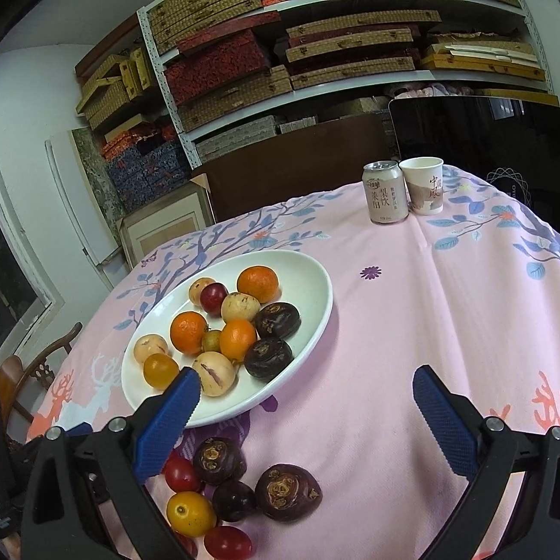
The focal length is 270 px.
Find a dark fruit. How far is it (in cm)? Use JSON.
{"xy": [268, 356], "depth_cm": 20.4}
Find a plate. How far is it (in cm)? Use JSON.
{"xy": [304, 281], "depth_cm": 29.8}
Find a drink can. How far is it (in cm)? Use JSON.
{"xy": [383, 179], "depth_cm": 34.9}
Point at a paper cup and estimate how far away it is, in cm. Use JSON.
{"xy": [421, 172], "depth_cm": 33.5}
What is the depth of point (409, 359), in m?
0.202
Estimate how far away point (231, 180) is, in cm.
108.9
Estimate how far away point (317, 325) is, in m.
0.229
